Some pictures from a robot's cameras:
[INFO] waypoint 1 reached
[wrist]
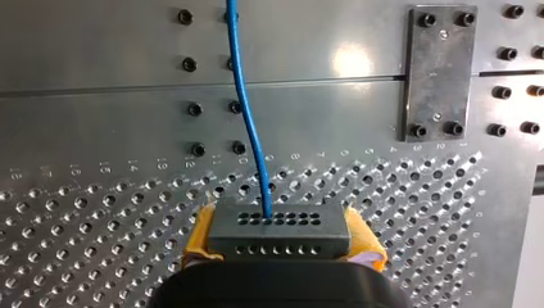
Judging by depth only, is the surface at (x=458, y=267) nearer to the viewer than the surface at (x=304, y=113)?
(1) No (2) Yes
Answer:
(1)
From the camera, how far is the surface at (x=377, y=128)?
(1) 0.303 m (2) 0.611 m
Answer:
(1)
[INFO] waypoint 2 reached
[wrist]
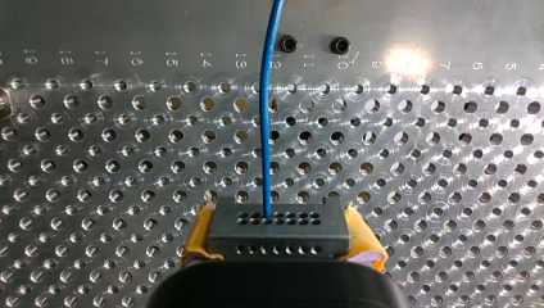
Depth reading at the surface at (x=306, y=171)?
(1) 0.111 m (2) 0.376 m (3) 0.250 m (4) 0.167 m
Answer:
(3)
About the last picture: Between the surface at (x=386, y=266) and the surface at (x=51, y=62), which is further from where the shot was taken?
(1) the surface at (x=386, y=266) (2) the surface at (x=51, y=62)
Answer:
(1)
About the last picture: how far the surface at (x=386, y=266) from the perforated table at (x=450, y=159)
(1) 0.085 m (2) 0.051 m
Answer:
(1)
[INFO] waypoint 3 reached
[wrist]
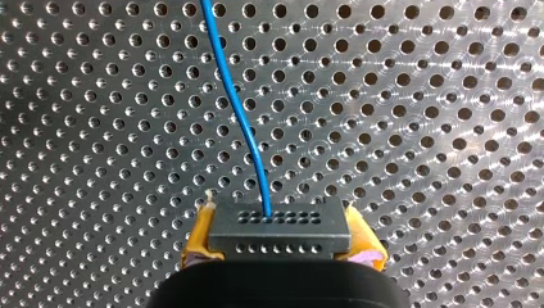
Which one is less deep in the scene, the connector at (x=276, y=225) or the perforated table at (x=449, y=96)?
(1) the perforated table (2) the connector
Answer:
(2)
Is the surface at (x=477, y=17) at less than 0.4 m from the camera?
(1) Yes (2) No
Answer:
(1)
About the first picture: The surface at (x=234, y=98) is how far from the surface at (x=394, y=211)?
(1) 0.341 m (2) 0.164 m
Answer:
(2)
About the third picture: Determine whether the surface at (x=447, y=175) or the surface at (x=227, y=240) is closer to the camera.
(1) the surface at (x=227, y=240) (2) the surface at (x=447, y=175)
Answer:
(1)
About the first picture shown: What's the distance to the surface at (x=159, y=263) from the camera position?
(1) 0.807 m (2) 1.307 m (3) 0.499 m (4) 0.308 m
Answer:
(4)
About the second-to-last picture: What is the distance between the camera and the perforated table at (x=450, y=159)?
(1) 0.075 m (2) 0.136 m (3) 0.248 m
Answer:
(3)
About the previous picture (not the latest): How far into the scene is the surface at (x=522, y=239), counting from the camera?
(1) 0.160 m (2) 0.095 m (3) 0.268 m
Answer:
(3)
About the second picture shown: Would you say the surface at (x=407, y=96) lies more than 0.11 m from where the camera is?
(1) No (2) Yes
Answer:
(2)
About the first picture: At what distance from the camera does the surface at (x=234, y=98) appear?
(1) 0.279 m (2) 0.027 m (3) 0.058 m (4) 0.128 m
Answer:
(1)
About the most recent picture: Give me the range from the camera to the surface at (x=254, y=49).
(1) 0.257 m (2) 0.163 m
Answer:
(1)
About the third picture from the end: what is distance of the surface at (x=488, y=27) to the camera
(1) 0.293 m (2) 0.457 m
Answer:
(1)
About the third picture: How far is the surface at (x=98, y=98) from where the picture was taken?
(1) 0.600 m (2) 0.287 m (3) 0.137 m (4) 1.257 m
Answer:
(2)
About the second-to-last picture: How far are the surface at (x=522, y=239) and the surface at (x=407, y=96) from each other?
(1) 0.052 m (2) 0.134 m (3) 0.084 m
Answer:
(2)
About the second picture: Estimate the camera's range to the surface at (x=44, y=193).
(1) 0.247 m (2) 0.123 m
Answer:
(1)
